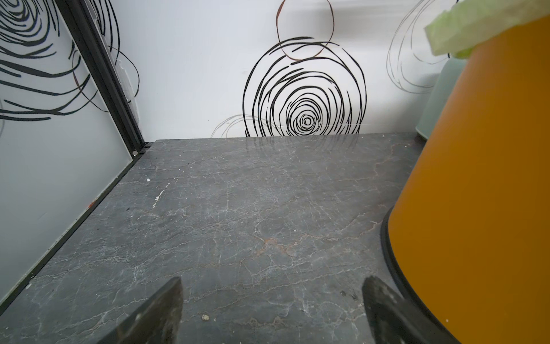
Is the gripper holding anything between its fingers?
No, it's empty.
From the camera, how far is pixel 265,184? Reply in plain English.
Looking through the camera, pixel 265,184 is about 0.334 meters away.
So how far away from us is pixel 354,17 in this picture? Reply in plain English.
The image puts pixel 354,17 at a depth of 0.400 meters.
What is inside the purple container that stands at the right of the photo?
The container at the right is orange, not purple, and its contents can't be seen from this angle.
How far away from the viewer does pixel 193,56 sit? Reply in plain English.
Looking through the camera, pixel 193,56 is about 0.419 meters away.
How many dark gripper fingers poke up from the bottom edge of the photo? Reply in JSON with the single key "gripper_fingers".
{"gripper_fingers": 2}
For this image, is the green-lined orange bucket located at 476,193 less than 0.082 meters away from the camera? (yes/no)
No
